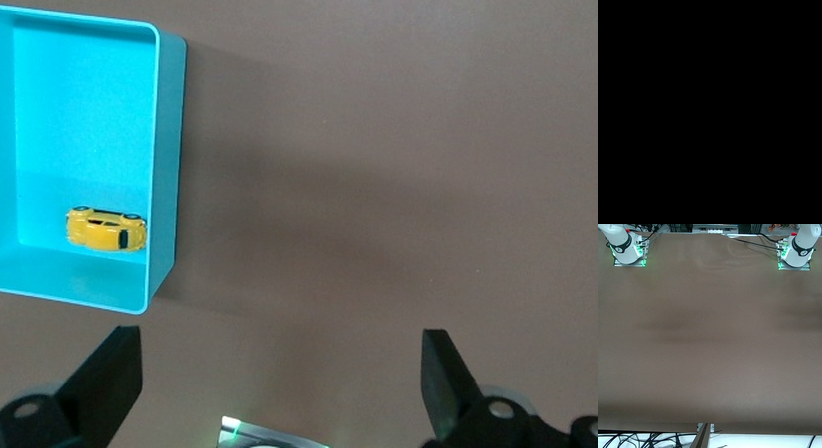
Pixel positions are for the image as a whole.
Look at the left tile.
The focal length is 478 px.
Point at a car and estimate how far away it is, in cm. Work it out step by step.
Location: (106, 230)
Edges: (102, 250), (109, 213)
Span in the image = √((109 - 102)² + (250 - 213)²) = 38 px
Physical span ≈ 4.7 cm
Distance = focal length · physical span / span in the image = 478 · 4.7 / 38 = 59.1 cm
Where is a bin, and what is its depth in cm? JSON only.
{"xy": [169, 167], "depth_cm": 56.4}
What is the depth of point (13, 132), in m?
0.61
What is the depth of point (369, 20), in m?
0.55
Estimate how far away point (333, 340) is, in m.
0.63
